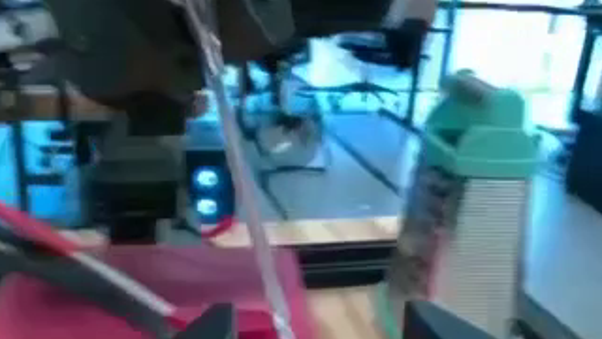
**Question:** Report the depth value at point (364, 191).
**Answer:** The depth of point (364, 191) is 3348 mm.

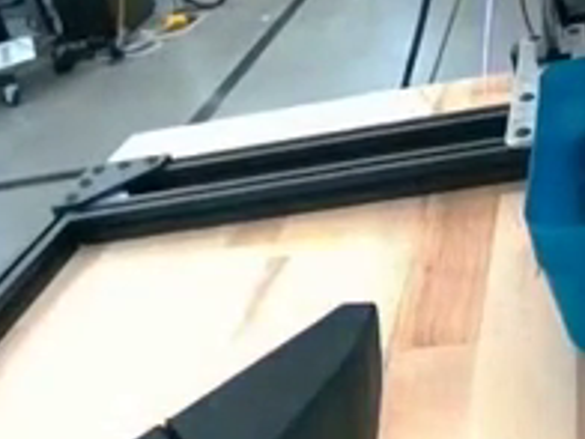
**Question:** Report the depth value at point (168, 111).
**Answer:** The depth of point (168, 111) is 3550 mm.

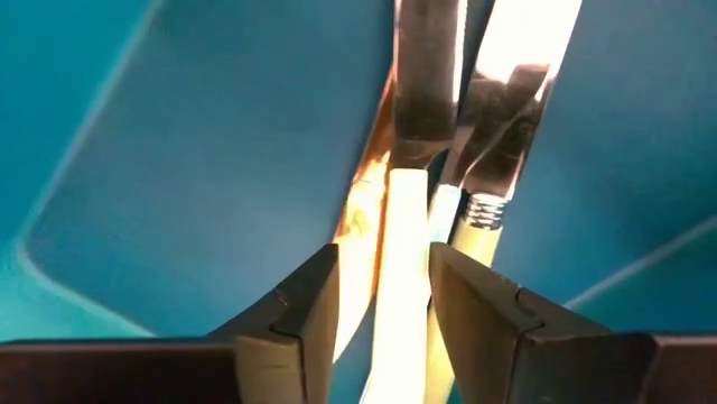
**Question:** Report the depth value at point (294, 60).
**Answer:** The depth of point (294, 60) is 100 mm.

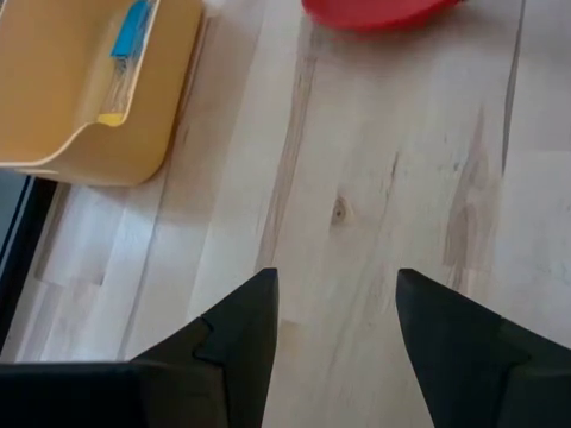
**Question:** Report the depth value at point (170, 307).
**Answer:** The depth of point (170, 307) is 264 mm.

